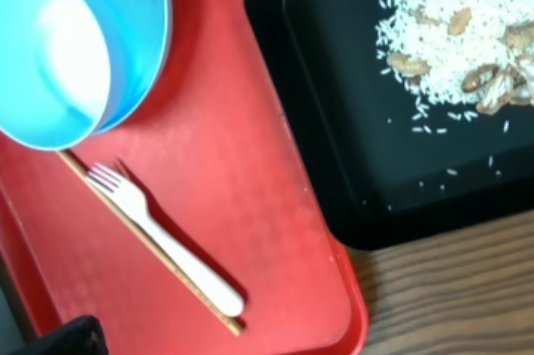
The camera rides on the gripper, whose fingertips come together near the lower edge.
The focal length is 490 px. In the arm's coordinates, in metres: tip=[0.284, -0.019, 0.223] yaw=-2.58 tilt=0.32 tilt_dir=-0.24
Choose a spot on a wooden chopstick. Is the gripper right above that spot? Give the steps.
Wooden chopstick: pixel (230, 322)
Spot straight below the gripper: (419, 148)
Offset right in the image ≈ -0.140 m
Offset up in the image ≈ -0.144 m
Image right, in the arm's axes = (cos(yaw), sin(yaw)) = (cos(-2.58), sin(-2.58)) = (-0.846, -0.533)
Image up, in the arm's axes = (-sin(yaw), cos(yaw)) = (0.533, -0.846)
Move = offset right · image right + offset up · image up = -0.140 · (-0.846, -0.533) + (-0.144) · (0.533, -0.846) = (0.042, 0.196) m
Goal = tip + move = (0.284, -0.019) + (0.042, 0.196) = (0.326, 0.177) m
Length of the move = √(0.042² + 0.196²) = 0.200 m
Lined up (within 0.02 m)? 0.200 ≥ 0.02, so no
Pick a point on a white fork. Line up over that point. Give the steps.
White fork: pixel (105, 179)
Spot straight below the gripper: (419, 148)
Offset right in the image ≈ -0.242 m
Offset up in the image ≈ -0.035 m
Image right, in the arm's axes = (cos(yaw), sin(yaw)) = (cos(-2.58), sin(-2.58)) = (-0.846, -0.533)
Image up, in the arm's axes = (-sin(yaw), cos(yaw)) = (0.533, -0.846)
Move = offset right · image right + offset up · image up = -0.242 · (-0.846, -0.533) + (-0.035) · (0.533, -0.846) = (0.186, 0.159) m
Goal = tip + move = (0.284, -0.019) + (0.186, 0.159) = (0.470, 0.140) m
Length of the move = √(0.186² + 0.159²) = 0.245 m
Lined up to begin with (within 0.02 m)? 0.245 ≥ 0.02, so no
